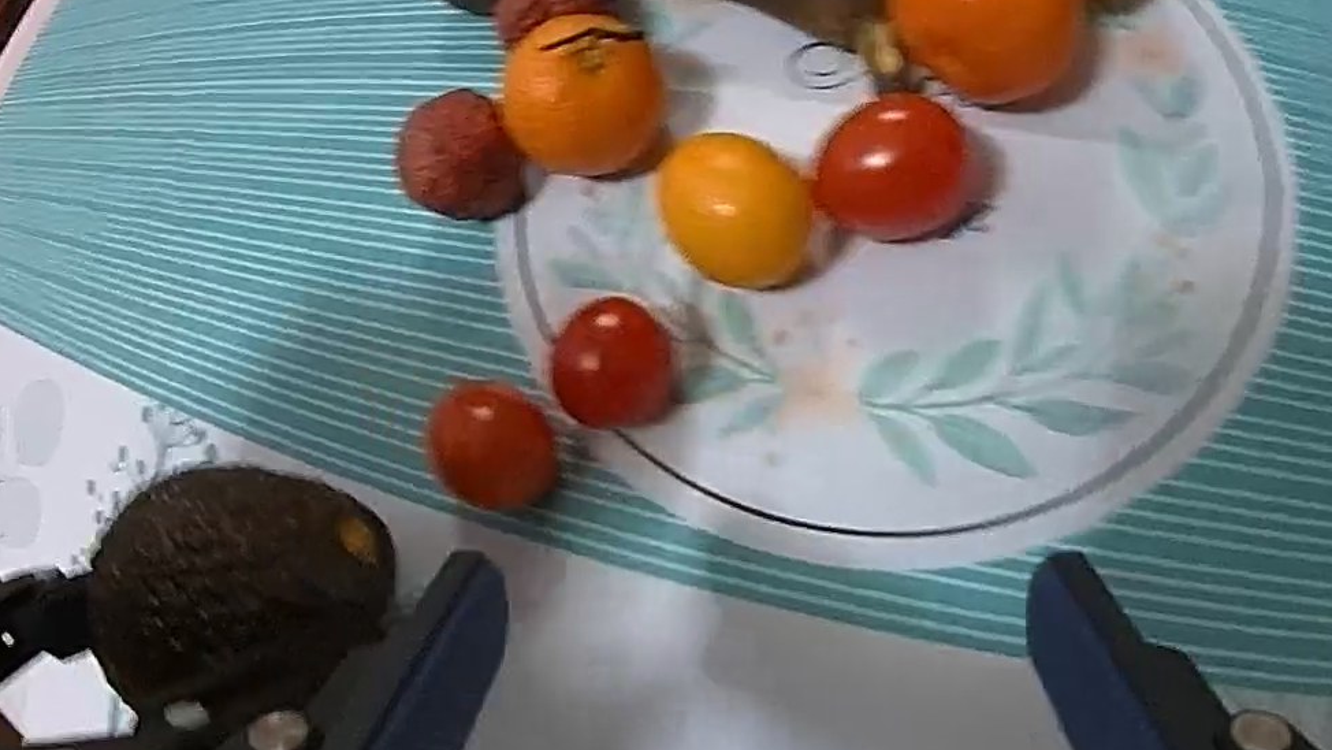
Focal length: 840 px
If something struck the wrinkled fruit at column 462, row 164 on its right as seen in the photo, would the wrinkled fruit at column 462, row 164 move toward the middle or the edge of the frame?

The edge

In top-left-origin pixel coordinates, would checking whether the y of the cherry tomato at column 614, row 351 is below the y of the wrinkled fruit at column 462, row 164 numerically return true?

No

